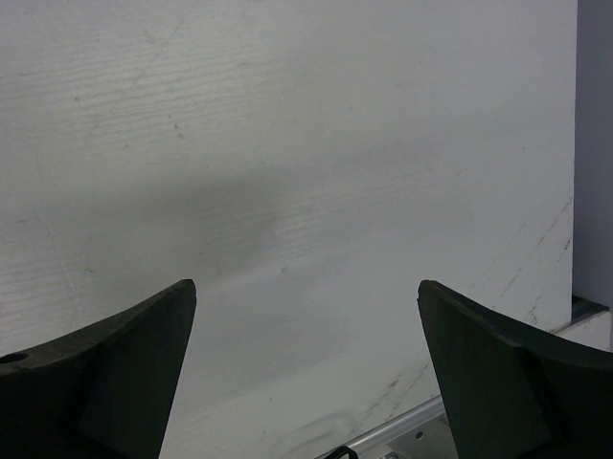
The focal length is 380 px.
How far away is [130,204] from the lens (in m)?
0.189

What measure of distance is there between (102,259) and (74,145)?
0.185 ft

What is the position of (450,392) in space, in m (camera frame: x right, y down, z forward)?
(0.042, 0.049, 0.116)

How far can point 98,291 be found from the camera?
0.191 m

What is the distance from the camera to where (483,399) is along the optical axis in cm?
9.5

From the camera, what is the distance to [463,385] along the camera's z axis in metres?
0.107

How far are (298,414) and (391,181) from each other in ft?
0.549

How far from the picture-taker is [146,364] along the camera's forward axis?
0.103 m

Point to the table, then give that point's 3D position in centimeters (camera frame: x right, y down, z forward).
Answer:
(288, 115), at (-1.4, -6.7, 21.0)

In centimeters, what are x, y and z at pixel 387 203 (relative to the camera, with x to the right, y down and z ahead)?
(4.8, -2.1, 24.6)

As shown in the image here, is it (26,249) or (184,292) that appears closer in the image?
(184,292)

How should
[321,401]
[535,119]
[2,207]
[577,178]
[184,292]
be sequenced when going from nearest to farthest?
[184,292] < [2,207] < [321,401] < [535,119] < [577,178]

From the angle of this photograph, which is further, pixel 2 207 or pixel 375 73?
pixel 375 73

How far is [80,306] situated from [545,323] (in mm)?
361

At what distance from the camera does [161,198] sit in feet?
0.635

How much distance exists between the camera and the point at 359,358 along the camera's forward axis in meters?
0.263

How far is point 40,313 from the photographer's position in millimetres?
183

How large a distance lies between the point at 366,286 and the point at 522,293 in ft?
0.509
